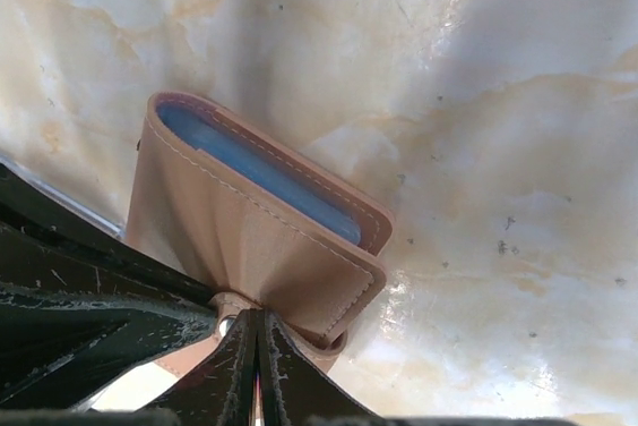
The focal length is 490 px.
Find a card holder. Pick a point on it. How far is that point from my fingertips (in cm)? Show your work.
Where the fingertips would meet: at (258, 317), depth ≈ 14.9 cm
Card holder: at (246, 216), depth ≈ 12.8 cm
Forward = object depth − fingertip depth = 12.8 − 14.9 = -2.1 cm
Right of the fingertips ≈ -0.3 cm
Down from the fingertips ≈ -2.9 cm
Total distance = √(forward² + right² + down²) = √((-2.1)² + (-0.3)² + (-2.9)²) = 3.6 cm
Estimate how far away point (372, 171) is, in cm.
12.3
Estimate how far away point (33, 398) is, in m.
0.12
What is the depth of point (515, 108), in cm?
9.8
